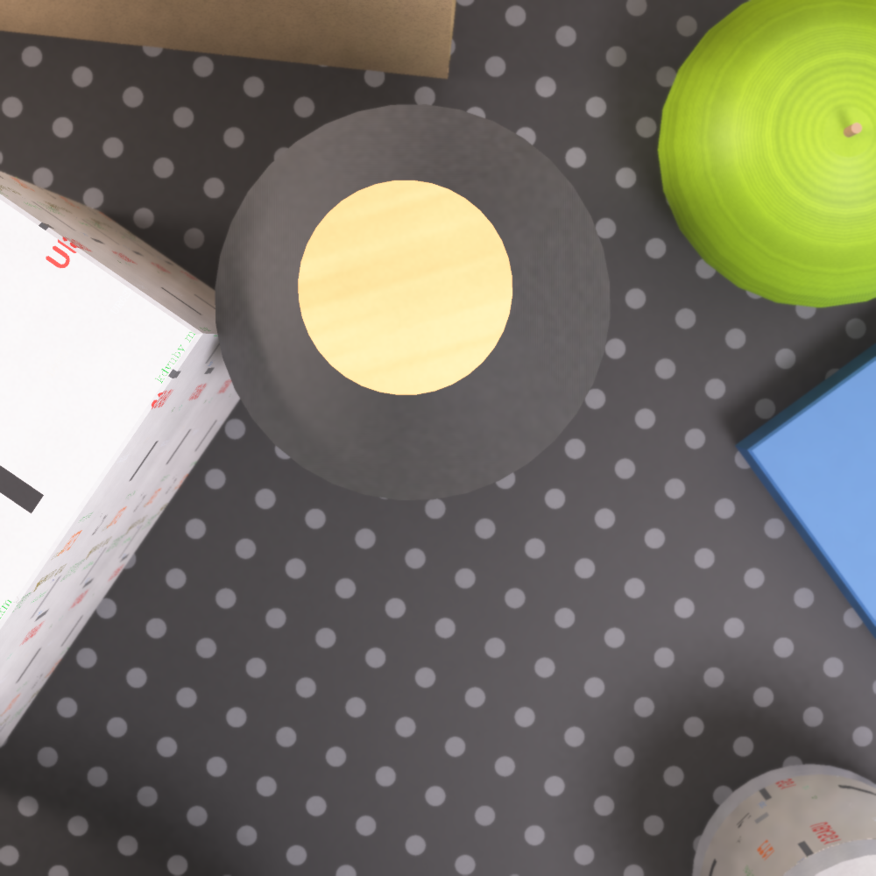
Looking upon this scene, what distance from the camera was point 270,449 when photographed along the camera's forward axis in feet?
2.00

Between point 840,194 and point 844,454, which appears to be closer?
point 840,194

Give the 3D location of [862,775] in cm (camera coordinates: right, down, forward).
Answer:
(11.8, 9.4, 61.5)

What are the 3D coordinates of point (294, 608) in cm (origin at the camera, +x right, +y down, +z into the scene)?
(-4.0, 4.7, 61.3)

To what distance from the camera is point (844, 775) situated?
60.3 cm

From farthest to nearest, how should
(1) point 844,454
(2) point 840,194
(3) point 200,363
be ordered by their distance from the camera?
(1) point 844,454 → (2) point 840,194 → (3) point 200,363

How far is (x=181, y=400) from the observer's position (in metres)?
0.45

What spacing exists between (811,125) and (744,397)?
10.2cm

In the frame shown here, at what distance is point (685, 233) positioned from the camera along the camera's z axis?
1.873 ft

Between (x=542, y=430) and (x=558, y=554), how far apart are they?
199mm

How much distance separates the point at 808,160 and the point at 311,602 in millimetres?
186

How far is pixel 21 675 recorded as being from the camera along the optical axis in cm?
51.7

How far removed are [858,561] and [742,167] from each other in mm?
116

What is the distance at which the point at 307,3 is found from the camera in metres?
0.49

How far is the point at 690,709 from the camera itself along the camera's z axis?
61.4 centimetres

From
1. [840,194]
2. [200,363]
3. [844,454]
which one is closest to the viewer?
[200,363]

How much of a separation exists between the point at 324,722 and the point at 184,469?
0.276 ft

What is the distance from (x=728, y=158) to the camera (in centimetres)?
54.0

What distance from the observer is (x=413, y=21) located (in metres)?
0.51

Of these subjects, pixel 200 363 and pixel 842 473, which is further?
pixel 842 473

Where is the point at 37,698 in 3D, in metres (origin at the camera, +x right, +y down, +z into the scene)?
(-0.111, 0.072, 0.613)

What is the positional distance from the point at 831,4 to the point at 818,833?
0.20m

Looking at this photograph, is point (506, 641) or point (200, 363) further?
point (506, 641)
